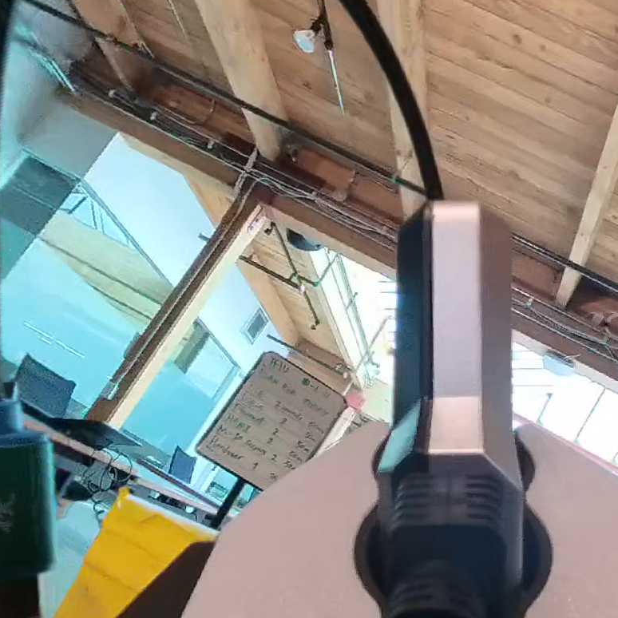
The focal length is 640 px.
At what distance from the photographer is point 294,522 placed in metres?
0.095

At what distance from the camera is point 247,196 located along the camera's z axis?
219.92 inches

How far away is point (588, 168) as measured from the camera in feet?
12.343

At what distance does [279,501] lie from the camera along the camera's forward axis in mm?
101

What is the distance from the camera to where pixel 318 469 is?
109 mm

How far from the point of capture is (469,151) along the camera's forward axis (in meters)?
4.376
